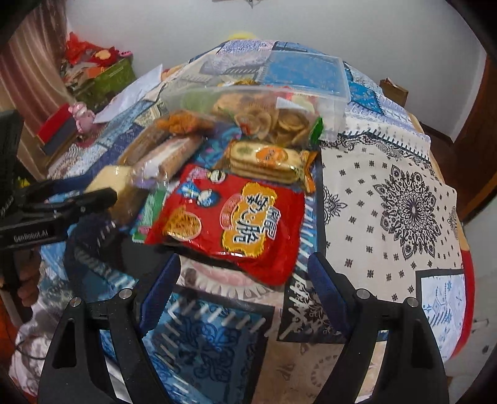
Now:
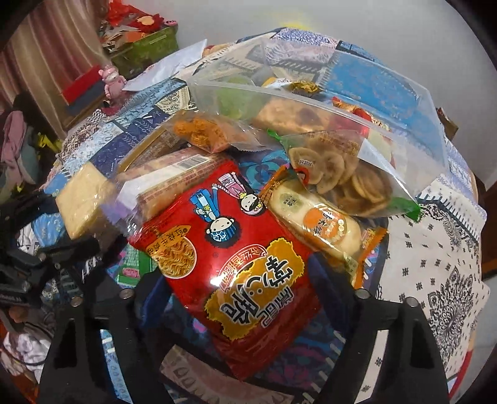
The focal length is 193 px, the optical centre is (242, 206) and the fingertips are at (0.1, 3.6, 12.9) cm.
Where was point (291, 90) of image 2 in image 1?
[234, 86]
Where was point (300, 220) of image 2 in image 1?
[252, 156]
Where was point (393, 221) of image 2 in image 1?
[326, 150]
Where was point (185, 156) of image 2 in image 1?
[171, 143]
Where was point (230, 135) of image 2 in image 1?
[196, 119]
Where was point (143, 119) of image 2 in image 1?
[126, 133]
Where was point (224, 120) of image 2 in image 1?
[191, 112]
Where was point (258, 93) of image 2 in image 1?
[212, 93]
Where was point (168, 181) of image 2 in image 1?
[172, 154]
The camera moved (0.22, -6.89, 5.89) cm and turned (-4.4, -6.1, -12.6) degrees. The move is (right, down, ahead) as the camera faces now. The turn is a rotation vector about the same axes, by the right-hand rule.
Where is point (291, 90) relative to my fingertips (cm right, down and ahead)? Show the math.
Match in image 1: (234, 86)
Lens distortion: too large to triangulate
Depth by eye ≈ 20.2 cm
Right of the camera ≈ 6.1 cm
Down from the camera ≈ -14.4 cm
From the fingertips = (right, down, depth) - fingertips = (6.1, -14.4, 20.2) - (0.1, 3.6, 12.9) = (6.0, -18.0, 7.3) cm
Between the fingers? no
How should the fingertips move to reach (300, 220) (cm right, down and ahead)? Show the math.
Match in image 1: (252, 156)
Lens distortion: small
Corrected for the turn = (252, 156) rotated by (4.4, 6.1, 12.6) degrees = (286, 145)
Shift in y = 145 - 220 = -75 px
Pixels from centre = 145 - 206 = -61 px
Depth = (focal length * move down - pixels from centre * move ahead) / shift = (193 * (-6.89) - (-61) * 5.89) / (-75) = (-1329.77 - (-359.29)) / (-75) = -970.48 / (-75) = 12.9 cm
Right of the camera = (x - centre x) * depth / focal length = (300 - 242) * 12.9 / 193 = 3.9 cm
Down from the camera = (y - centre y) * depth / focal length = (220 - 206) * 12.9 / 193 = 0.9 cm
From the fingertips = (right, down, depth) - fingertips = (3.9, 0.9, 12.9) - (0.1, 3.6, 12.9) = (3.8, -2.7, 0.0) cm
Between the fingers? no
